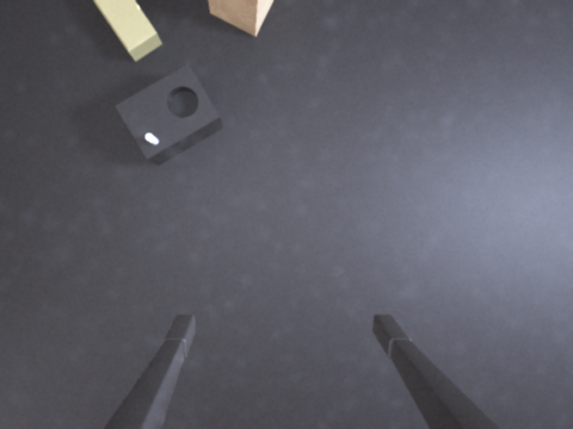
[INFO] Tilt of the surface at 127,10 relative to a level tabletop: 0°
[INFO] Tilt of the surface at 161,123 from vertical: 90°
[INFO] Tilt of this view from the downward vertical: 7°
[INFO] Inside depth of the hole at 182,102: 1.0 centimetres
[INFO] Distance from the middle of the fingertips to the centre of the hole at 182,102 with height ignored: 14.5 centimetres
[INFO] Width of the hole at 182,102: 2.4 centimetres
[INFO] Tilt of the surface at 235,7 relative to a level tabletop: 90°
